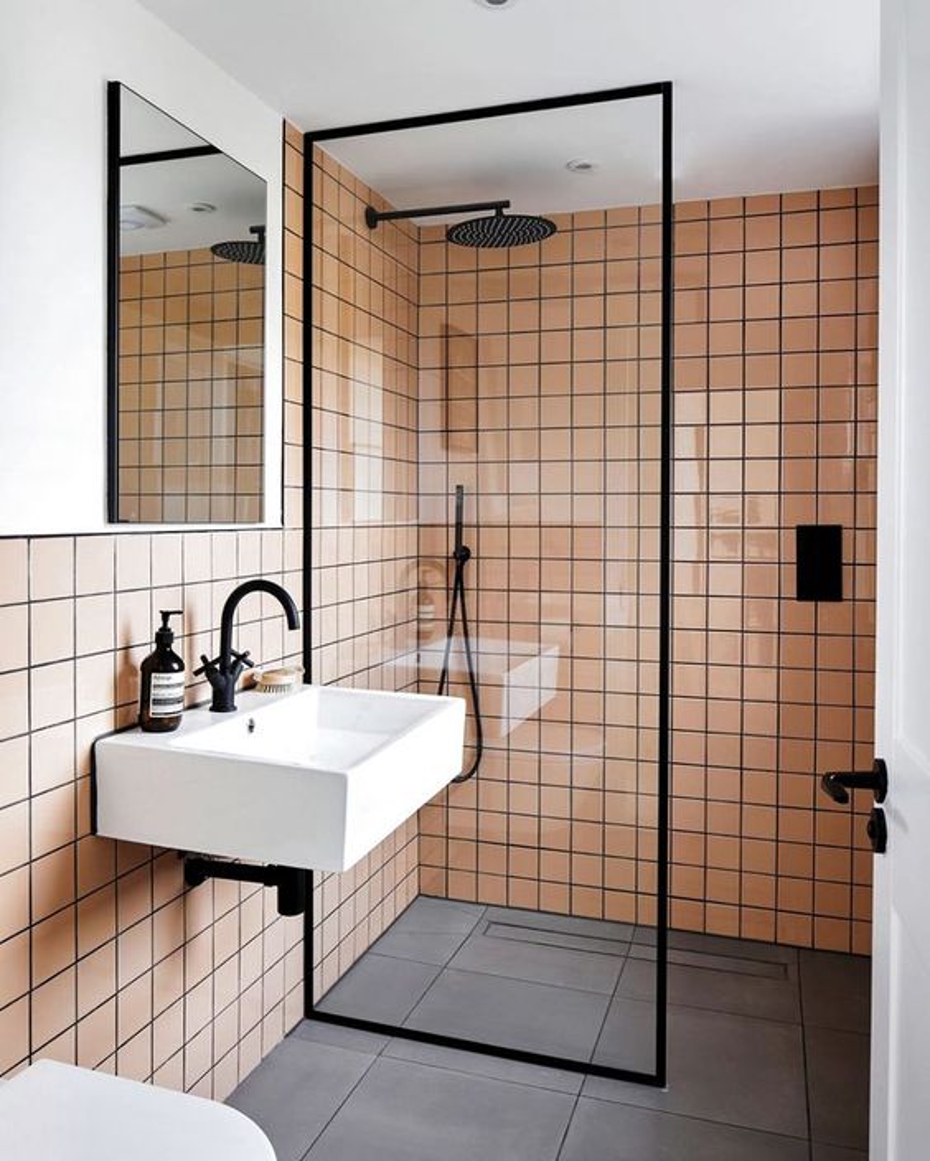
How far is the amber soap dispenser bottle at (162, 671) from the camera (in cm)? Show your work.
Opposite edges: (165, 610), (161, 732)
Physical span ≈ 24.8 cm
Span in pixels = sqrt((165 - 161)^2 + (732 - 610)^2) = 122 px
Focal length ≈ 940 px
Distance = focal length * physical span / span in pixels = 940 * 24.8 / 122 = 191.1 cm
